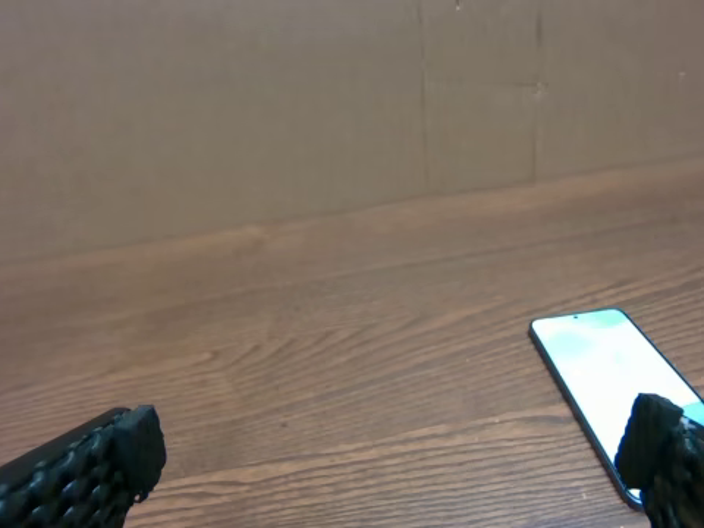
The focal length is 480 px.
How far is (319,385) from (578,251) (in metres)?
0.29

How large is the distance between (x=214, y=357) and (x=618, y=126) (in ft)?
1.87

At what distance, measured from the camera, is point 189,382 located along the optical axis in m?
0.37

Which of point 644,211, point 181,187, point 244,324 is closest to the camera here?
point 244,324

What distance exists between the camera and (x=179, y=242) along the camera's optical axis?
1.960 feet

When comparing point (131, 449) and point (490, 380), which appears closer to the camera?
point (131, 449)

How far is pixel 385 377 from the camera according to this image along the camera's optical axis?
347 millimetres

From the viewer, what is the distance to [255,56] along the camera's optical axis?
527mm

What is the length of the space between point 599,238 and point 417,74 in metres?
0.28

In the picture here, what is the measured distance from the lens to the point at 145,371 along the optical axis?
0.39 meters

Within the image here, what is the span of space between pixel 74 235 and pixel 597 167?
0.68 m

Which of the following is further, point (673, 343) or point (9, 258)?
point (9, 258)

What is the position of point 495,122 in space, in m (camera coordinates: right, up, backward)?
(0.180, 0.178, -0.590)

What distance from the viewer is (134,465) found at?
91mm

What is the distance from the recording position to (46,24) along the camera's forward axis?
19.33 inches

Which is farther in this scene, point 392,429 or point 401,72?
point 401,72

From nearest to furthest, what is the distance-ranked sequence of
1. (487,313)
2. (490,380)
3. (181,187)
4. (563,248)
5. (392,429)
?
(392,429) → (490,380) → (487,313) → (563,248) → (181,187)

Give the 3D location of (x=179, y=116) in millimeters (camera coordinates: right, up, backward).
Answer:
(-194, 166, -546)

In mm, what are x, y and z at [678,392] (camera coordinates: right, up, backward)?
(208, -82, -291)

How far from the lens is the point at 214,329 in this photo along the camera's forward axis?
0.43 m

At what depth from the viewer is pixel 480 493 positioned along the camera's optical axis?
25.8 centimetres

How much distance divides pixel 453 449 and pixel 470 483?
2.4 centimetres

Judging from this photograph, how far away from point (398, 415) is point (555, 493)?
0.10 m
